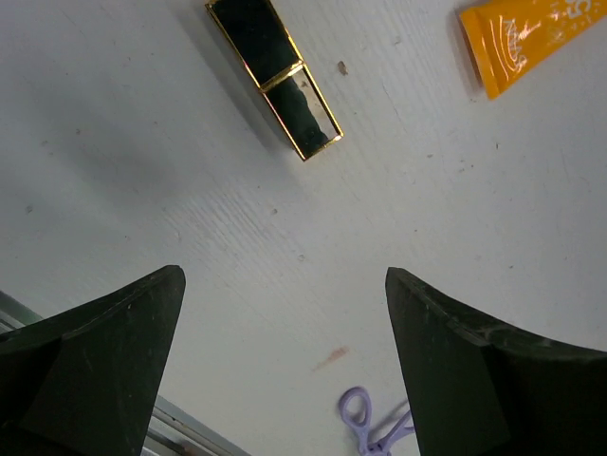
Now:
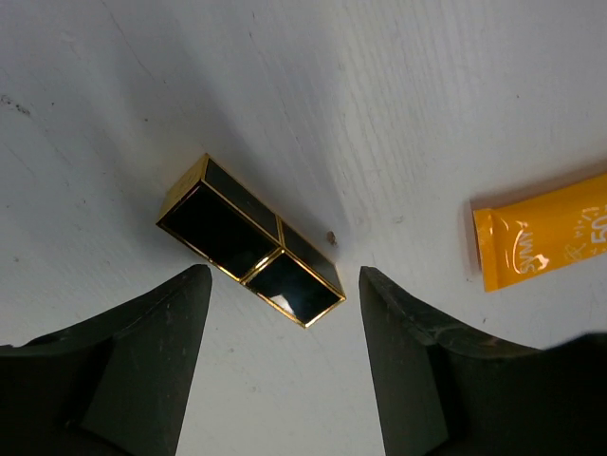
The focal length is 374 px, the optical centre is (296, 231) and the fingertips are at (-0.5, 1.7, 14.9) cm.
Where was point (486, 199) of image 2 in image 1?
[467, 5]
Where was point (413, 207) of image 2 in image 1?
[406, 25]
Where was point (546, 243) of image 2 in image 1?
[530, 28]
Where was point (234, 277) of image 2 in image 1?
[257, 84]
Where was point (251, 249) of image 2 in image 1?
[275, 54]
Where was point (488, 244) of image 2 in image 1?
[480, 46]
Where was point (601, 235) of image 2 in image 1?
[576, 8]
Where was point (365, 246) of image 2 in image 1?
[373, 73]
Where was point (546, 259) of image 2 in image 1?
[535, 46]
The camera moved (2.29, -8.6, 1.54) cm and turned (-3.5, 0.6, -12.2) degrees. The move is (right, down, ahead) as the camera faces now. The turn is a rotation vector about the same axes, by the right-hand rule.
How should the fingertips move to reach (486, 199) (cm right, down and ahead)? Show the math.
In image 1: (467, 5)
Lens distortion: small
Corrected for the turn = (467, 5) rotated by (3.5, -0.6, 12.2) degrees = (516, 17)
Parallax in y = 17 - 199 = -182 px
Pixels from centre = 17 - 231 = -214 px
Depth = (focal length * move down - pixels from centre * move ahead) / parallax = (374 * (-8.6) - (-214) * 1.54) / (-182) = (-3216.4 - (-329.56)) / (-182) = -2886.84 / (-182) = 15.9 cm
Right of the camera = (x - centre x) * depth / focal length = (486 - 296) * 15.9 / 374 = 8.1 cm
Down from the camera = (y - centre y) * depth / focal length = (199 - 231) * 15.9 / 374 = -1.4 cm
Offset = (right, down, depth) - fingertips = (8.1, -1.4, 15.9) - (-0.5, 1.7, 14.9) = (8.6, -3.1, 1.0) cm
Between the fingers? no
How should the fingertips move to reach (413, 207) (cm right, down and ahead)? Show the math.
In image 1: (406, 25)
Lens distortion: small
Corrected for the turn = (406, 25) rotated by (3.5, -0.6, 12.2) degrees = (450, 24)
Parallax in y = 24 - 207 = -183 px
Pixels from centre = 24 - 231 = -207 px
Depth = (focal length * move down - pixels from centre * move ahead) / parallax = (374 * (-8.6) - (-207) * 1.54) / (-183) = (-3216.4 - (-318.78)) / (-183) = -2897.62 / (-183) = 15.8 cm
Right of the camera = (x - centre x) * depth / focal length = (413 - 296) * 15.8 / 374 = 4.9 cm
Down from the camera = (y - centre y) * depth / focal length = (207 - 231) * 15.8 / 374 = -1.0 cm
Offset = (right, down, depth) - fingertips = (4.9, -1.0, 15.8) - (-0.5, 1.7, 14.9) = (5.4, -2.7, 0.9) cm
Between the fingers? no
